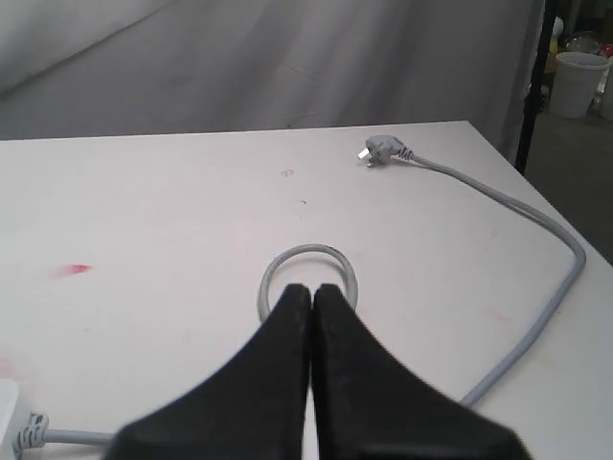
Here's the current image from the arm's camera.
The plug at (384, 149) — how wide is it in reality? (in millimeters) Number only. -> 34
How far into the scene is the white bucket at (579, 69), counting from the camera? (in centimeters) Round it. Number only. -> 265
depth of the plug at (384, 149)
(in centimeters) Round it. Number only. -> 58
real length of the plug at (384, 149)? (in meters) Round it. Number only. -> 0.06
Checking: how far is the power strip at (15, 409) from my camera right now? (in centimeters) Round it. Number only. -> 27
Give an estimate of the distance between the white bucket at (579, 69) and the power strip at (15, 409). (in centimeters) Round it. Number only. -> 305
